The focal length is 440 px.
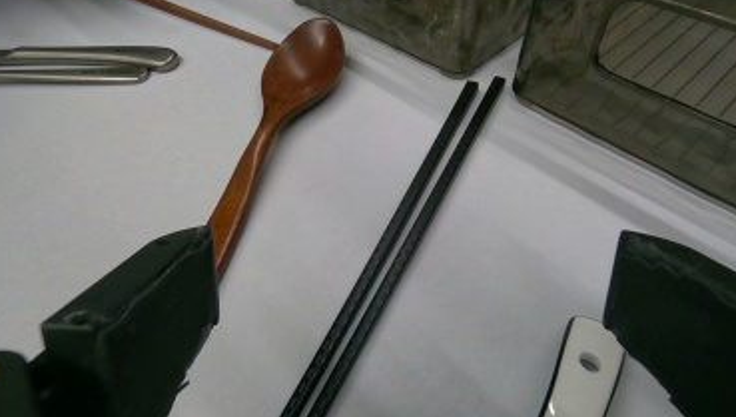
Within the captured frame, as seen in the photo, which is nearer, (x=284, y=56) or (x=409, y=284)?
(x=409, y=284)

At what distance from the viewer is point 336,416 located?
0.130 meters

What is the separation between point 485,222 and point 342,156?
0.071 metres

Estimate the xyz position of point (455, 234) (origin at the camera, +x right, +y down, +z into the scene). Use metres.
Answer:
(0.034, 0.010, 0.168)

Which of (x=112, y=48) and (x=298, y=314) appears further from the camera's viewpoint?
(x=112, y=48)

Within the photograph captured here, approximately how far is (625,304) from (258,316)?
0.114 meters

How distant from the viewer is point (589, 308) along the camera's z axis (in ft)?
0.478

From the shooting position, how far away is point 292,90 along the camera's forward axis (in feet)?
0.698

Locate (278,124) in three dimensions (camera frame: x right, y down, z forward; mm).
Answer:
(-42, -39, 201)

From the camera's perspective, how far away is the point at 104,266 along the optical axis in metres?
0.171

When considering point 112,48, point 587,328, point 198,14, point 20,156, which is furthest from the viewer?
point 198,14

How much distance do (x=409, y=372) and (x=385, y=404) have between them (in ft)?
0.040

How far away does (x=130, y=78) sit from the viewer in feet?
0.814

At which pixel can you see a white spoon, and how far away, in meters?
(573, 392), 0.120 meters

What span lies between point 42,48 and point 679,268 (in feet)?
1.123

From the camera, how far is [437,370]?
0.447 feet

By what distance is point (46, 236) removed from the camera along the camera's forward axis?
18.4 centimetres

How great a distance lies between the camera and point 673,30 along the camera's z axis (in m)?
0.159
